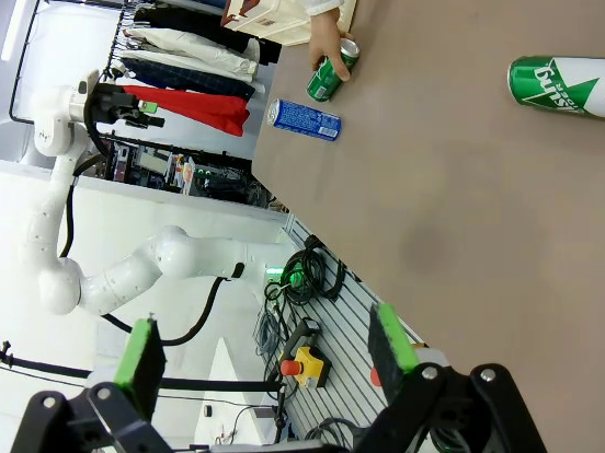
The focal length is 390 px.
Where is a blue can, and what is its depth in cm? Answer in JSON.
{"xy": [289, 116], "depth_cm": 69.7}
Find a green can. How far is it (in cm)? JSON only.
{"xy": [326, 81], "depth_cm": 73.4}
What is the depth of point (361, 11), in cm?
72.0
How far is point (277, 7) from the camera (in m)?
0.713
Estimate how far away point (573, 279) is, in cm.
27.8
